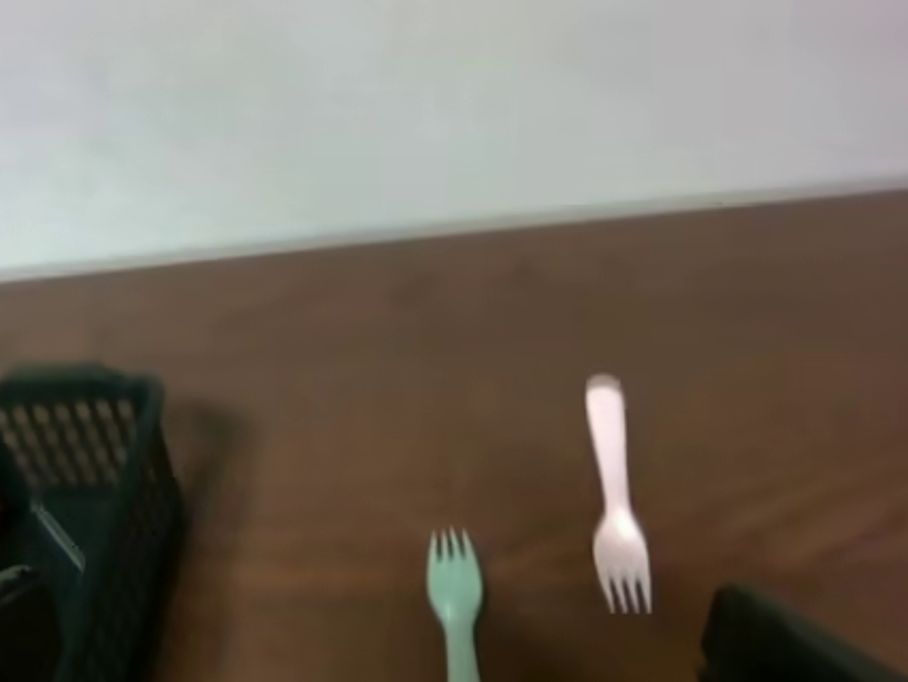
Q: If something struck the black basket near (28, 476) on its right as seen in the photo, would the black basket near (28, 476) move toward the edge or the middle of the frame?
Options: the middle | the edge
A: the edge
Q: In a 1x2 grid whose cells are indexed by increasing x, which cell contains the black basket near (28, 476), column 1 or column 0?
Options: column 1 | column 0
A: column 0
